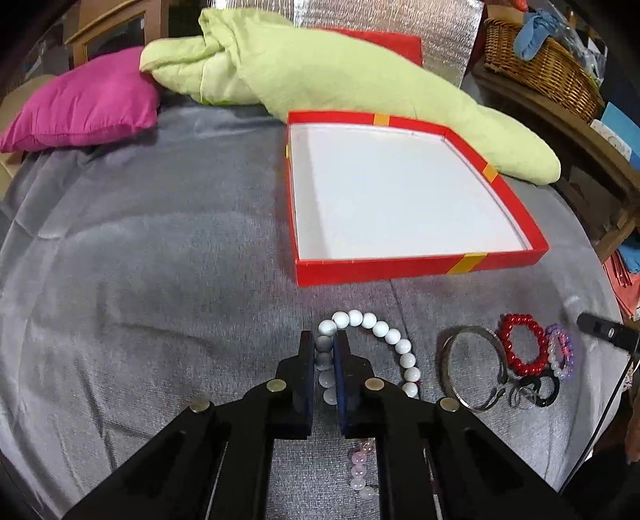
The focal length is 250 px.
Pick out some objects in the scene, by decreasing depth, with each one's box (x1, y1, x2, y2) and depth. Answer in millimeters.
1. red white box lid: [286, 111, 548, 286], 226 mm
2. silver metal bangle: [440, 326, 508, 413], 128 mm

